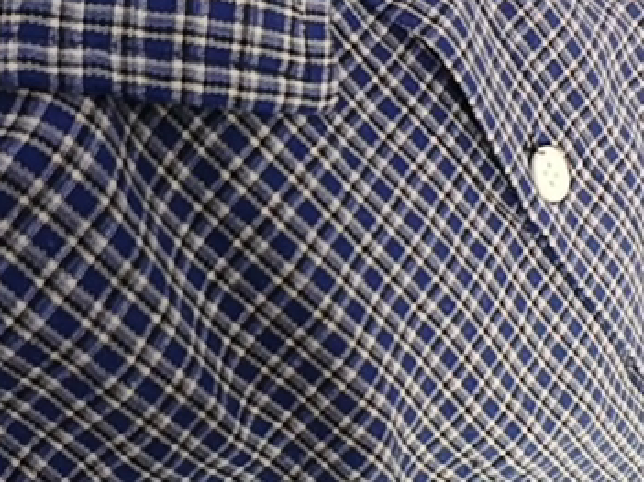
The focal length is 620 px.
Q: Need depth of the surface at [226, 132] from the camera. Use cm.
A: 8.8 cm
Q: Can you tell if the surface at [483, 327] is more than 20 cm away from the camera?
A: no
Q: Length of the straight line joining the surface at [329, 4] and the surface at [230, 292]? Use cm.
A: 5.0 cm
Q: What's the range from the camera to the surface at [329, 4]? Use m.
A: 0.098 m
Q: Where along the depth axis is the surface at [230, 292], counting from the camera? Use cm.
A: 9.3 cm
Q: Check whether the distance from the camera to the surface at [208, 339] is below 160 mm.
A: yes
